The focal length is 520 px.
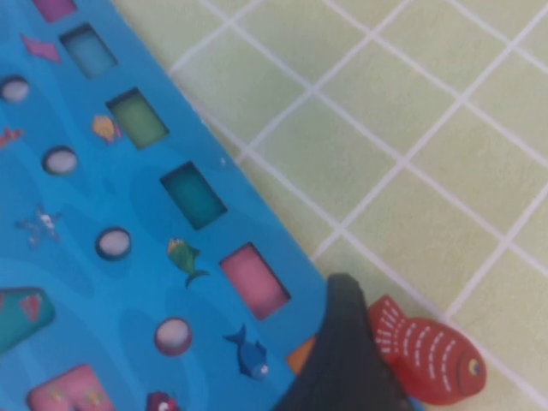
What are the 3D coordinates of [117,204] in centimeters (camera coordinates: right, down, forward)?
(-5.4, -0.3, 18.6)

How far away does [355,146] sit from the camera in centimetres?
20.6

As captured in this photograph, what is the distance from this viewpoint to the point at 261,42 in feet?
0.732

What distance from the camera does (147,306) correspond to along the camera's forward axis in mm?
173

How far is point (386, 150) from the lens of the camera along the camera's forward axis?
20.6cm

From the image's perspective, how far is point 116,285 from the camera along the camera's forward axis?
17.5cm

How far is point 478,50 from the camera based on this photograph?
227 mm

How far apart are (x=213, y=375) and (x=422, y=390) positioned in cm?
6.6

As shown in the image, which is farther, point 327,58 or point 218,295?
point 327,58

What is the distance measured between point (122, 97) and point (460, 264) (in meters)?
0.143

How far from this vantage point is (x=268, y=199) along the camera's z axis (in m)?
0.196

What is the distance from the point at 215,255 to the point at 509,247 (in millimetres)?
109

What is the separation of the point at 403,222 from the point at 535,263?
0.050 m

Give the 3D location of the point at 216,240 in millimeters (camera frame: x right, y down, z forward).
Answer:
(-18, 10, 183)

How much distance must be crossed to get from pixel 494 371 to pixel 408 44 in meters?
0.137

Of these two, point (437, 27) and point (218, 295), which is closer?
point (218, 295)

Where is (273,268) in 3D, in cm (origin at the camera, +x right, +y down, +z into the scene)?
(0.2, 2.0, 18.1)

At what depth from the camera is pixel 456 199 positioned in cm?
20.0

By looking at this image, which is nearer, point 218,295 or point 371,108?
point 218,295

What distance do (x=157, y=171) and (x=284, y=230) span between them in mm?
52

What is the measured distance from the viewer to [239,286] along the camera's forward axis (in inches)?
7.03
